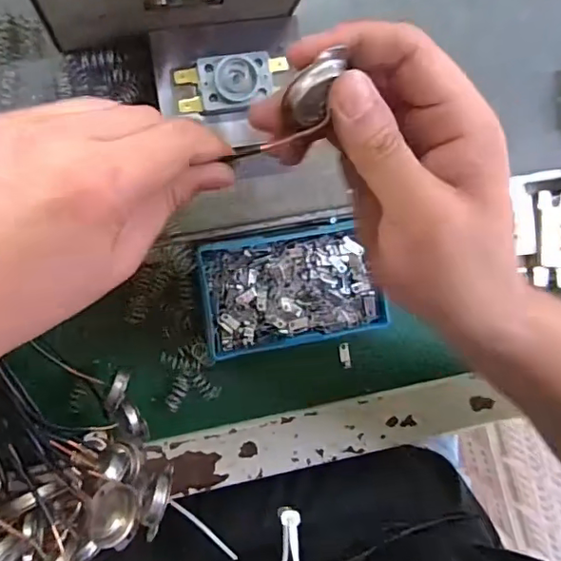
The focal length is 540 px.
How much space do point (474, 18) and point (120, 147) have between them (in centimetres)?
25.6

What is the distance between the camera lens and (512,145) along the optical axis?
360 millimetres

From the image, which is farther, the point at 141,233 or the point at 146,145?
the point at 141,233

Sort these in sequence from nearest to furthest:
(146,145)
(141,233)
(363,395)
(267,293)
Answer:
(146,145) → (141,233) → (267,293) → (363,395)

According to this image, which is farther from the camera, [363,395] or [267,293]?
[363,395]

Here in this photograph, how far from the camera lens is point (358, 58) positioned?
0.193 meters

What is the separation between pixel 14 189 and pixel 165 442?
0.727 feet

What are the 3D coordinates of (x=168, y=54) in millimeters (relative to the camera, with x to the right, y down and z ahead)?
(-60, -119, 276)

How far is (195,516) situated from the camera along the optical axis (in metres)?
0.368

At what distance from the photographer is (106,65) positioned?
0.930ft

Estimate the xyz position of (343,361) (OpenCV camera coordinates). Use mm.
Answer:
(40, 54, 374)

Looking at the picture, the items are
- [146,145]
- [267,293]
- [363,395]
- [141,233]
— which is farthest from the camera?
[363,395]

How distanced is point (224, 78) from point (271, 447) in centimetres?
23.4

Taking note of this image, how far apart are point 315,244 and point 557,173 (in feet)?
0.561

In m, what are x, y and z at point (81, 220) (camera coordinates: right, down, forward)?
(-0.069, -0.021, 0.180)

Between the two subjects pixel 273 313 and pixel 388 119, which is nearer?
pixel 388 119

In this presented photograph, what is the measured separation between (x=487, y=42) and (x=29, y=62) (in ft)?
0.889

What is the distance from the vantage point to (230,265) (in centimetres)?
33.3

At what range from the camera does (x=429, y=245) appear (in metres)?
0.192

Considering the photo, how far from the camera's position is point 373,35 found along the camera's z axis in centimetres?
18.8

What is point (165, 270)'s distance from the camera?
0.325m

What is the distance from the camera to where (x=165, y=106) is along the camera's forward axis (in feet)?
0.911

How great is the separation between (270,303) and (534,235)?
170 millimetres
